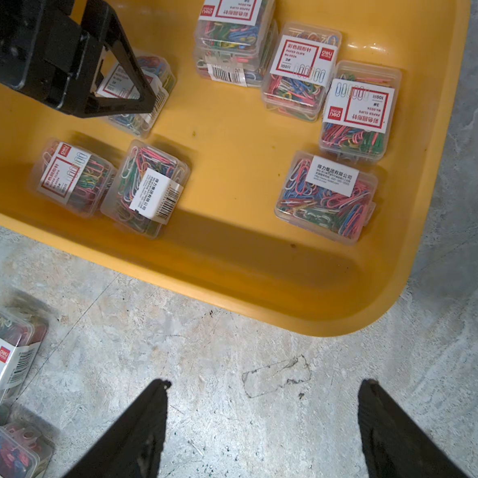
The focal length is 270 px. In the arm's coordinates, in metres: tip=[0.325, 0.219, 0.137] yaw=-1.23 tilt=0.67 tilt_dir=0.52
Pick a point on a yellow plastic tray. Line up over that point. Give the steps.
Yellow plastic tray: pixel (228, 256)
Going straight down, the gripper lands at: (282, 341)
Error right in the image ≈ -0.046 m
Error up in the image ≈ 0.065 m
Image right, in the arm's axes = (cos(yaw), sin(yaw)) = (cos(-1.23), sin(-1.23)) = (0.334, -0.942)
Image up, in the arm's axes = (-sin(yaw), cos(yaw)) = (0.942, 0.334)
Move = error right × image right + error up × image up = -0.046 × (0.334, -0.942) + 0.065 × (0.942, 0.334) = (0.046, 0.065) m
Goal = tip + move = (0.325, 0.219) + (0.046, 0.065) = (0.371, 0.284) m
Length of the move = √(0.046² + 0.065²) = 0.080 m
Lined up before moving (within 0.02 m)? 0.080 ≥ 0.02, so no
